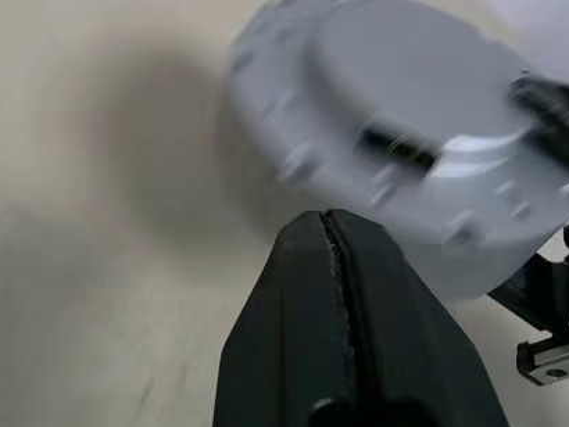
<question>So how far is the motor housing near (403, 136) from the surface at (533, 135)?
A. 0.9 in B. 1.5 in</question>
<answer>B</answer>
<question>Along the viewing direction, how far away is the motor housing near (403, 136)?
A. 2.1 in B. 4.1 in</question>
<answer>B</answer>
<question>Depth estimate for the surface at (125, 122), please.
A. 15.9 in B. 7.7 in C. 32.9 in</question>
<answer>B</answer>
